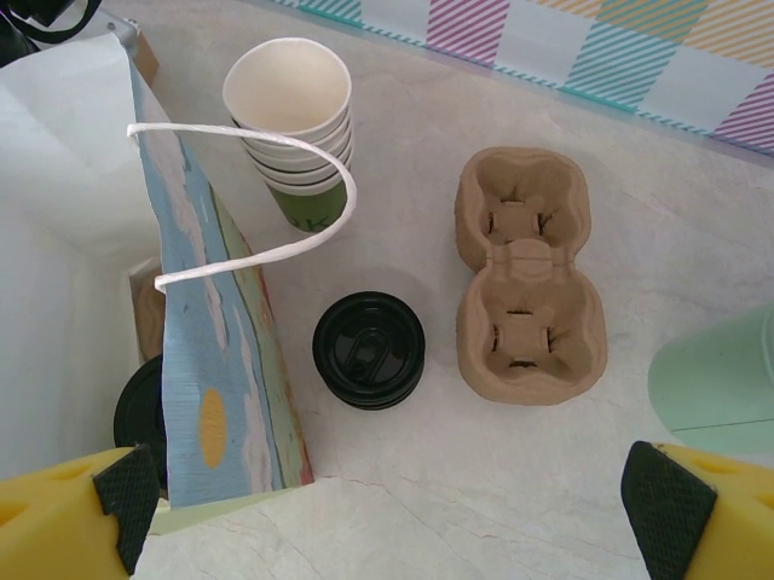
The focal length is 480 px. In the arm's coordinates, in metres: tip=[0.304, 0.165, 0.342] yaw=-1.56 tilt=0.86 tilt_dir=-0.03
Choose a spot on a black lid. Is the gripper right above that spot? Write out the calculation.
Black lid: pixel (369, 337)
Going straight down, the gripper lands at: (373, 486)
Error right in the picture ≈ -0.003 m
Error up in the picture ≈ 0.115 m
Picture right, in the arm's axes = (cos(yaw), sin(yaw)) = (cos(-1.56), sin(-1.56)) = (0.011, -1.000)
Picture up, in the arm's axes = (-sin(yaw), cos(yaw)) = (1.000, 0.011)
Move = error right * picture right + error up * picture up = -0.003 * (0.011, -1.000) + 0.115 * (1.000, 0.011) = (0.115, 0.004) m
New position = tip + move = (0.304, 0.165) + (0.115, 0.004) = (0.419, 0.169) m
Length of the move = sqrt(0.115^2 + 0.004^2) = 0.115 m
Lined up (within 0.02 m)? 0.115 >= 0.02, so no
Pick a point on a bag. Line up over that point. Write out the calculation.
Bag: pixel (90, 193)
Going straight down, the gripper lands at: (373, 486)
Error right in the picture ≈ -0.180 m
Error up in the picture ≈ 0.171 m
Picture right, in the arm's axes = (cos(yaw), sin(yaw)) = (cos(-1.56), sin(-1.56)) = (0.011, -1.000)
Picture up, in the arm's axes = (-sin(yaw), cos(yaw)) = (1.000, 0.011)
Move = error right * picture right + error up * picture up = -0.180 * (0.011, -1.000) + 0.171 * (1.000, 0.011) = (0.169, 0.182) m
New position = tip + move = (0.304, 0.165) + (0.169, 0.182) = (0.473, 0.347) m
Length of the move = sqrt(0.169^2 + 0.182^2) = 0.248 m
Lined up before moving (within 0.02 m)? 0.248 >= 0.02, so no
